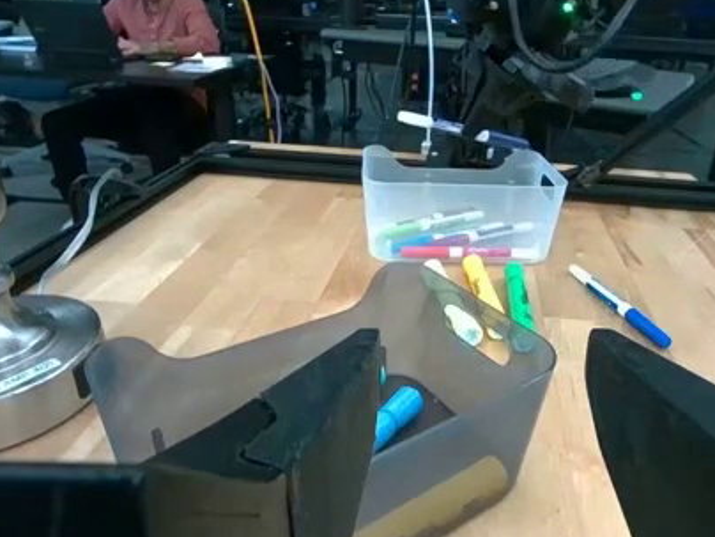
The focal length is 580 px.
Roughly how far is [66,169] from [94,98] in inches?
12.19

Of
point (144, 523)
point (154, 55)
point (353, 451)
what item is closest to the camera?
point (144, 523)

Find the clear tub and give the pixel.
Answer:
(462, 201)

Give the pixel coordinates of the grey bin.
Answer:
[471,410]

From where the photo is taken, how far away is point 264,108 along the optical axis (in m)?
2.386

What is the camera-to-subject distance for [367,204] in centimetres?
53.4

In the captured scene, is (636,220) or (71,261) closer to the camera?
(71,261)

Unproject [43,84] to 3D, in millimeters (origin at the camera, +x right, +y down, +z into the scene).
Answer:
(-1381, -818, 2673)

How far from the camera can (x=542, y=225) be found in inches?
20.87

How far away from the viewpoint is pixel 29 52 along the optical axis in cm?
207.2

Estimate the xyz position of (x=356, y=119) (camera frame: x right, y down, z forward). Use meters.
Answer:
(0.003, -0.888, 3.423)

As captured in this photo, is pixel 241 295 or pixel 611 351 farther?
pixel 241 295

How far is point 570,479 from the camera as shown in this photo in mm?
306

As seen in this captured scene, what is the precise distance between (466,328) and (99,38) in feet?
6.600

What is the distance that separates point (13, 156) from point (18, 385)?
350.9 centimetres

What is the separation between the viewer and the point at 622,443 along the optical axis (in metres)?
0.083

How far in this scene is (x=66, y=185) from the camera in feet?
8.083

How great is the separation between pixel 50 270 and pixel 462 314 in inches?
13.98

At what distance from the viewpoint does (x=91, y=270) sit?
0.518 metres
